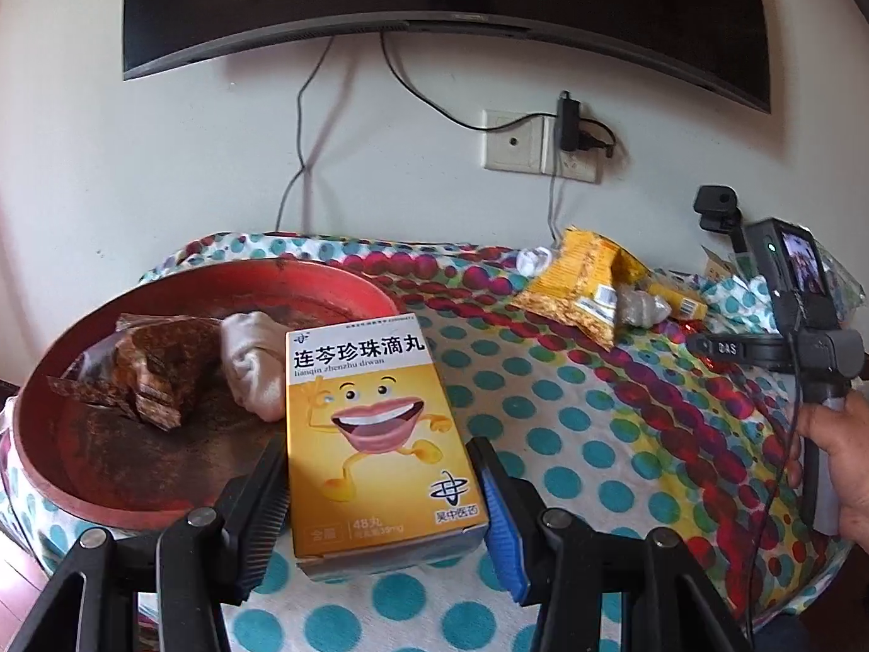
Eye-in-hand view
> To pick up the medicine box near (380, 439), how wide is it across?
~4.9 cm
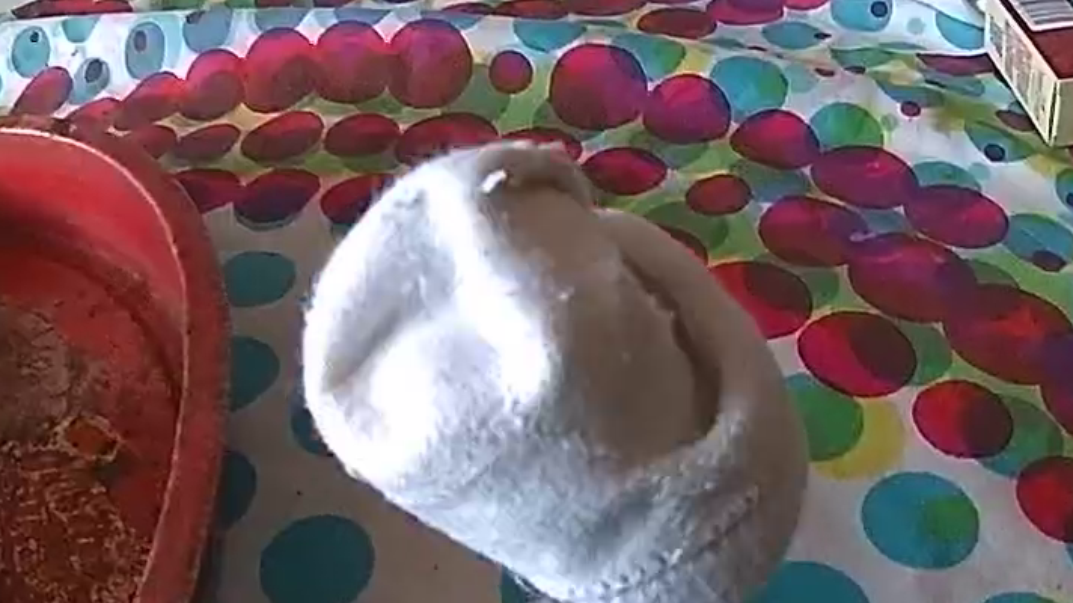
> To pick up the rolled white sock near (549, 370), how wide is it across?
~3.8 cm
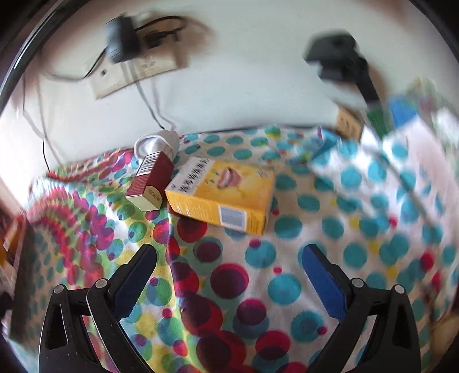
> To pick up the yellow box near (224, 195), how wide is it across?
~5.8 cm
